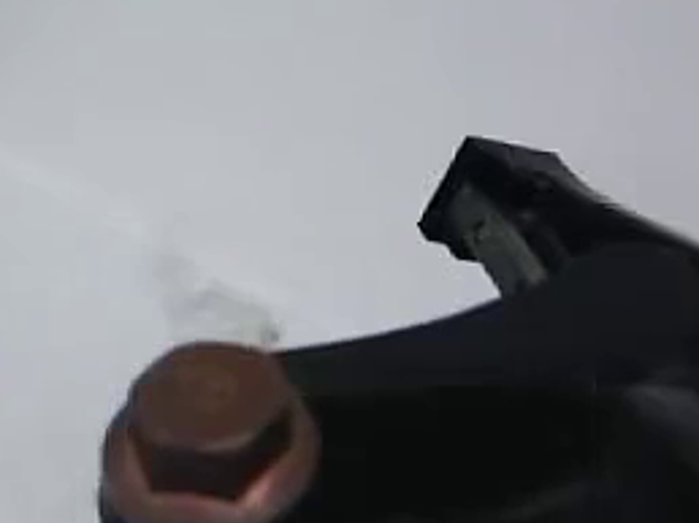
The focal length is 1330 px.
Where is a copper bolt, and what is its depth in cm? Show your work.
Position in the image: (209, 448)
Edges: (107, 444), (318, 444)
Size in the image = 318 - 107 = 211 px
Physical size ≈ 2.0 cm
Distance = focal length * physical size / size in the image = 1330 * 2.0 / 211 = 12.6 cm
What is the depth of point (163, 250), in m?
0.782
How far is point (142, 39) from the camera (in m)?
0.789
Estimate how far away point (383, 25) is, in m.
0.722
